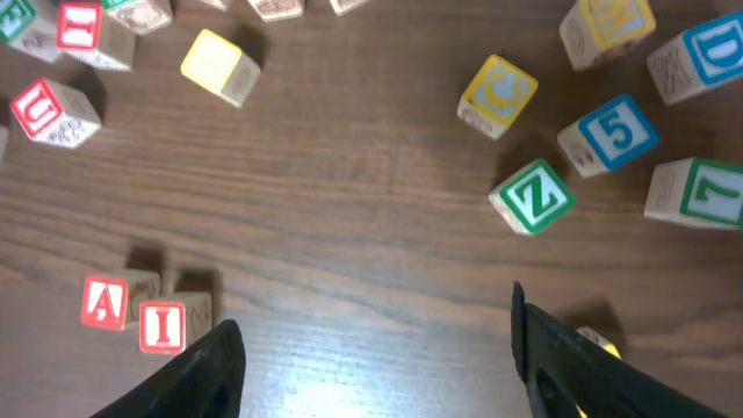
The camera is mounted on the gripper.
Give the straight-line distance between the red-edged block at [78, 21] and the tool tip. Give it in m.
About 0.275 metres.
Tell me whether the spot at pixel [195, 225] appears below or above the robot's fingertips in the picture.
Above.
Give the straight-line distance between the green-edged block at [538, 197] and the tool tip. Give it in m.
About 0.140 metres.
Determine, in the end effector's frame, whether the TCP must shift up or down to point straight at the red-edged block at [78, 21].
Up.
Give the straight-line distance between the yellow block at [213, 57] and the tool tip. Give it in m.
About 0.199 metres.
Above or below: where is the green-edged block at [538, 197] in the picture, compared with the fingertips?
Above.
